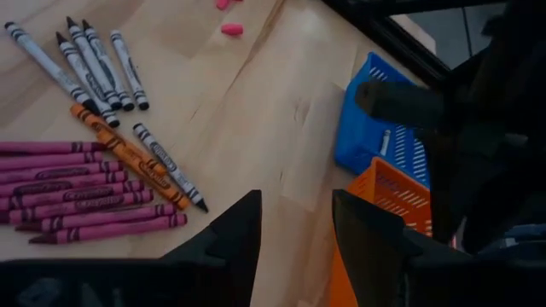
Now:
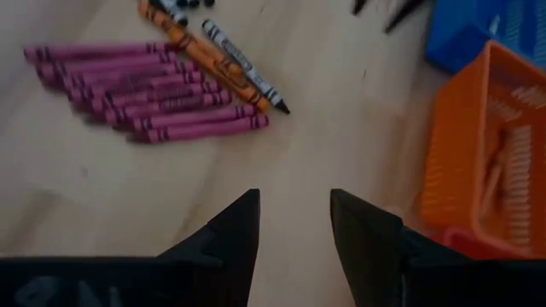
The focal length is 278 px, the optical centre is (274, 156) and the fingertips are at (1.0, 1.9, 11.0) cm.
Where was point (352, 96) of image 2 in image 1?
[269, 195]
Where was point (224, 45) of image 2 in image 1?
[152, 147]
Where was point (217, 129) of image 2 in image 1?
[132, 228]
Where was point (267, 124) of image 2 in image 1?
[185, 223]
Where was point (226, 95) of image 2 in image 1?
[147, 195]
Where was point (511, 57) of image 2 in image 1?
[392, 170]
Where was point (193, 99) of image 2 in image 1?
[112, 198]
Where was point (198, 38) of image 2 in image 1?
[127, 140]
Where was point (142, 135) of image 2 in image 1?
[48, 235]
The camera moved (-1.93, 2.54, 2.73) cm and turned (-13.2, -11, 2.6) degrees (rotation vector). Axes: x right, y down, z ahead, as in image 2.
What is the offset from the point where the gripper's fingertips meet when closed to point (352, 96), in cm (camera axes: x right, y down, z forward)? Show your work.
Same point in image 1: (269, 195)
Lens distortion: small
With the camera's turn undone = (269, 195) rotated by (13.2, 11, -2.6) degrees = (323, 130)
Disparity in y = 130 - 96 = 34 px
Pixels from centre = 130 - 156 = -26 px
Depth = (focal length * move down - pixels from centre * move ahead) / disparity = (278 * 2.54 - (-26) * 2.73) / 34 = (706.12 - (-70.98)) / 34 = 777.1 / 34 = 22.9 cm
Right of the camera = (x - centre x) * depth / focal length = (352 - 274) * 22.9 / 278 = 6.4 cm
Down from the camera = (y - centre y) * depth / focal length = (96 - 156) * 22.9 / 278 = -4.9 cm
From the fingertips = (right, down, depth) - fingertips = (6.4, -4.9, 22.9) - (1.0, 1.9, 11.0) = (5.4, -6.8, 11.9) cm
Between the fingers? no
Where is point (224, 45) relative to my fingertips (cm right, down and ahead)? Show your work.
Same point in image 1: (152, 147)
Lens distortion: small
With the camera's turn undone = (152, 147) rotated by (13.2, 11, -2.6) degrees = (207, 88)
Disparity in y = 88 - 45 = 43 px
Pixels from centre = 88 - 156 = -68 px
Depth = (focal length * move down - pixels from centre * move ahead) / disparity = (278 * 2.54 - (-68) * 2.73) / 43 = (706.12 - (-185.64)) / 43 = 891.76 / 43 = 20.7 cm
Right of the camera = (x - centre x) * depth / focal length = (224 - 274) * 20.7 / 278 = -3.7 cm
Down from the camera = (y - centre y) * depth / focal length = (45 - 156) * 20.7 / 278 = -8.3 cm
From the fingertips = (right, down, depth) - fingertips = (-3.7, -8.3, 20.7) - (1.0, 1.9, 11.0) = (-4.7, -10.2, 9.7) cm
Between the fingers? no
